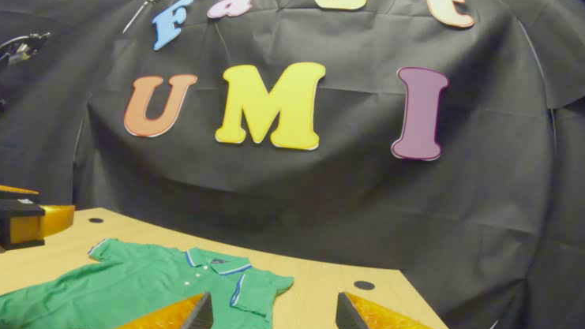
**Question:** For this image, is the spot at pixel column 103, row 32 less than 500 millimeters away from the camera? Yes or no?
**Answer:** No

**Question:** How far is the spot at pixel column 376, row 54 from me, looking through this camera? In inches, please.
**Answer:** 27.1 inches

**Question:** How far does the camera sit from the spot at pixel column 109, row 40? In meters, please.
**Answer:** 0.889 meters

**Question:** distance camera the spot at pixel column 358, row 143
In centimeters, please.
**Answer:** 67.6 centimeters

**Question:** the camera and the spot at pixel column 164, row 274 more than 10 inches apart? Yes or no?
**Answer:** Yes

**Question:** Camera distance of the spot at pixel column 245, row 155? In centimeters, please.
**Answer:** 76.5 centimeters

